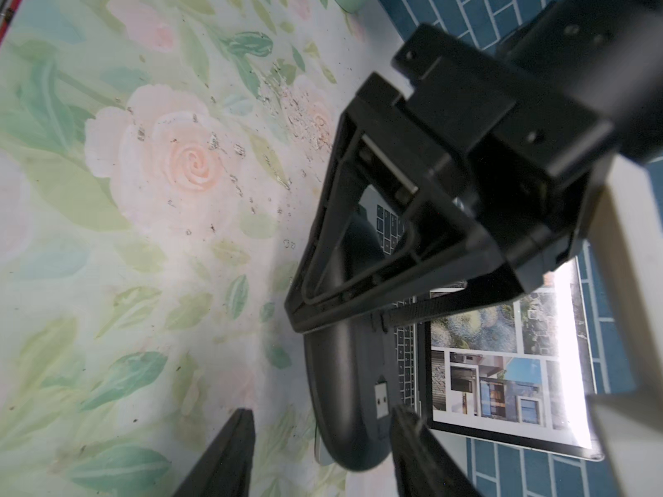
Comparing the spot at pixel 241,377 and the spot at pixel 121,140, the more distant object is the spot at pixel 241,377.
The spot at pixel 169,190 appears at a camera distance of 20.8 centimeters.
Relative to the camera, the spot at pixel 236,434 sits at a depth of 7.6 centimeters.
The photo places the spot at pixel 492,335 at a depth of 41.8 centimeters.
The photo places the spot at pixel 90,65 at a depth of 18.1 centimeters.
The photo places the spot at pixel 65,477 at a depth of 14.4 centimeters.
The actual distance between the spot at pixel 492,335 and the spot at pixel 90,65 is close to 51.7 centimeters.
